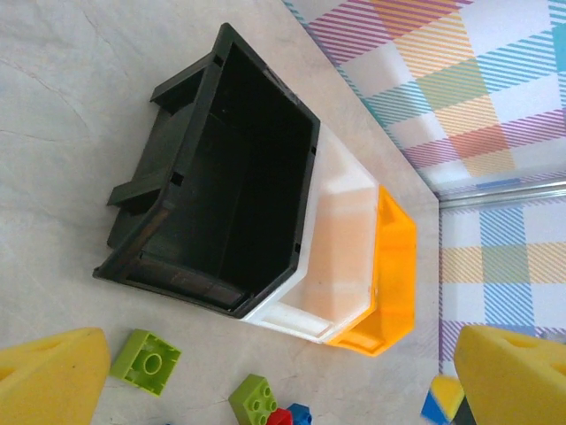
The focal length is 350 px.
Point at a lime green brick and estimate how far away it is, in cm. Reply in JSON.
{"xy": [252, 400], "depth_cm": 28.6}
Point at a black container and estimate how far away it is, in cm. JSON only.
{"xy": [207, 232], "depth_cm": 29.8}
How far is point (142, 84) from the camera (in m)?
0.270
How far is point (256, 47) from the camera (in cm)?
38.1
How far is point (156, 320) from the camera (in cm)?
25.4
